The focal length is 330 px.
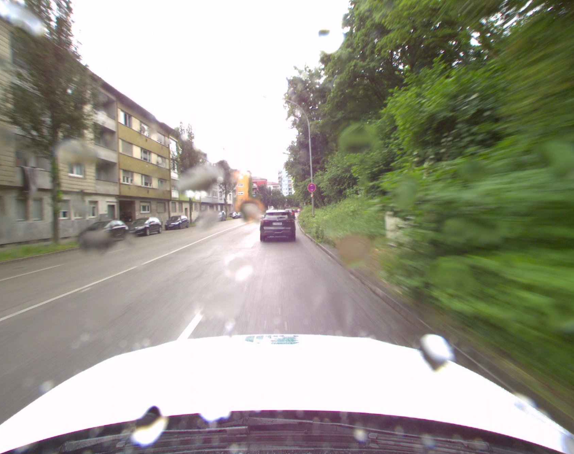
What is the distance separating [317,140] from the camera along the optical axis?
35.7m

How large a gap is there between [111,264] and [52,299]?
4.55 metres

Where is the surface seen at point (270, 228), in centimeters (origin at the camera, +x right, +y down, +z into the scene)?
(-85, 5, 1593)

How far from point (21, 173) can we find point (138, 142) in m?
17.0

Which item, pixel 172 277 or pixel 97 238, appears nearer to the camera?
pixel 172 277

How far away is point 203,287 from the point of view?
22.5 ft

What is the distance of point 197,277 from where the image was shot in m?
7.90

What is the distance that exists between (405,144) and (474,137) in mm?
2983

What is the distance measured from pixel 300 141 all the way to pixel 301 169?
2.97 metres

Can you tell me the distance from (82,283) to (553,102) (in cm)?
920

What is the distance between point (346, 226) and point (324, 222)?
6.20 ft

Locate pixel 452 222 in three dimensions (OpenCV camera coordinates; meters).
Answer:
(2.08, -0.06, 4.33)

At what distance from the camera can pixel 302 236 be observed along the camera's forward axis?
64.2 ft

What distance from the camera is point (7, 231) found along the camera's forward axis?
1762 cm

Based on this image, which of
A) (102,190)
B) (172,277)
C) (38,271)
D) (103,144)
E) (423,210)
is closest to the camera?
(423,210)

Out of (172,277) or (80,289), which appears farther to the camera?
(172,277)

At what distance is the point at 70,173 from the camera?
2307 centimetres

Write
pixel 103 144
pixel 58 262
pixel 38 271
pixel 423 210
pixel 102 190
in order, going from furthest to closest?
pixel 103 144 > pixel 102 190 > pixel 58 262 > pixel 38 271 > pixel 423 210

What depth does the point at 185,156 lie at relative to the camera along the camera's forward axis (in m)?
41.5

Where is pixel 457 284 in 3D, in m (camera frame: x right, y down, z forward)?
(1.87, 0.62, 3.83)

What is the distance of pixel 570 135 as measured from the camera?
4029 millimetres

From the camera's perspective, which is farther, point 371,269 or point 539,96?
point 371,269

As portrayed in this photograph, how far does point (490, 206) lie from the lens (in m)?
3.43
